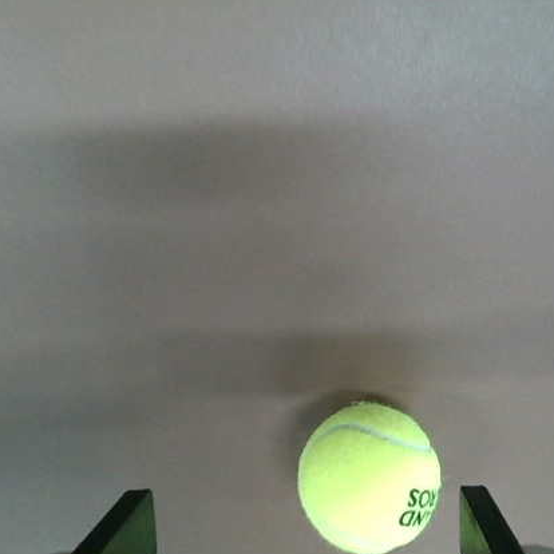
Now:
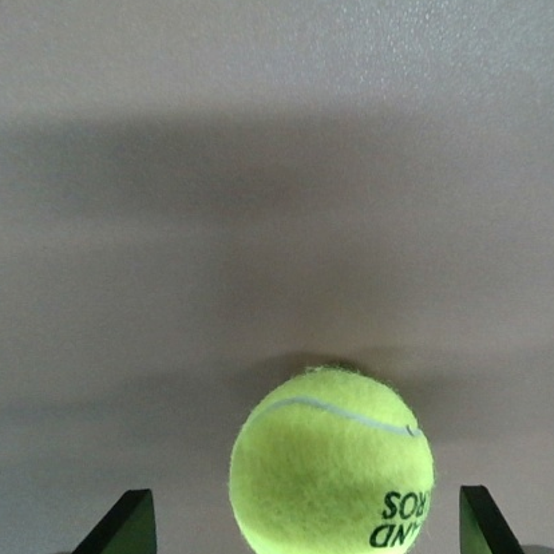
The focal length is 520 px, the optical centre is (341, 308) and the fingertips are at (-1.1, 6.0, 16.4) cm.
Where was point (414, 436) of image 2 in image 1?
[428, 452]
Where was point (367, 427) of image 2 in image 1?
[398, 446]
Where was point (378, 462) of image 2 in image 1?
[404, 469]
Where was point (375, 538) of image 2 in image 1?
[402, 520]
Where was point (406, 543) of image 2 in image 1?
[422, 524]
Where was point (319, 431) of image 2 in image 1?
[366, 448]
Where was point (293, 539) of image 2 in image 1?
[346, 521]
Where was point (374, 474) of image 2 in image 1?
[401, 477]
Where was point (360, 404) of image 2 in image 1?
[392, 429]
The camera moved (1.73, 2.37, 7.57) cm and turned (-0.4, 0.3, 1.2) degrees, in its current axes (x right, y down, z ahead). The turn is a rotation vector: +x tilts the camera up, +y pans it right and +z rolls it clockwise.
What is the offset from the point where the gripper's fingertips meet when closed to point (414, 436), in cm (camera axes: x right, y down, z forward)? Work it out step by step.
Same point in image 1: (428, 452)
Lens distortion: small
With the camera's turn undone = (428, 452) rotated by (0.4, -0.3, -1.2) degrees = (428, 446)
Shift in x = 428 - 414 = 14 px
Pixels from centre = 428 - 341 = 87 px
Depth = (focal length · move right - pixels from centre · move ahead) / shift = (520 · 1.73 - 87 · 7.57) / 14 = (899.6 - 658.59) / 14 = 241.01 / 14 = 17.2 cm
Right of the camera = (x - centre x) · depth / focal length = (414 - 341) · 17.2 / 520 = 2.4 cm
Down from the camera = (y - centre y) · depth / focal length = (436 - 308) · 17.2 / 520 = 4.2 cm
From the fingertips = (right, down, depth) - fingertips = (2.4, 4.2, 17.2) - (-1.1, 6.0, 16.4) = (3.5, -1.8, 0.8) cm
Between the fingers? maybe
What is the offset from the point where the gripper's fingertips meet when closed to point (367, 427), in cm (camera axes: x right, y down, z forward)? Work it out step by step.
Same point in image 1: (398, 446)
Lens distortion: small
With the camera's turn undone = (398, 446) rotated by (0.4, -0.3, -1.2) degrees = (398, 441)
Shift in x = 398 - 367 = 31 px
Pixels from centre = 398 - 341 = 57 px
Depth = (focal length · move right - pixels from centre · move ahead) / shift = (520 · 1.73 - 57 · 7.57) / 31 = (899.6 - 431.49) / 31 = 468.11 / 31 = 15.1 cm
Right of the camera = (x - centre x) · depth / focal length = (367 - 341) · 15.1 / 520 = 0.8 cm
Down from the camera = (y - centre y) · depth / focal length = (427 - 308) · 15.1 / 520 = 3.5 cm
From the fingertips = (right, down, depth) - fingertips = (0.8, 3.5, 15.1) - (-1.1, 6.0, 16.4) = (1.9, -2.5, -1.3) cm
Between the fingers? no
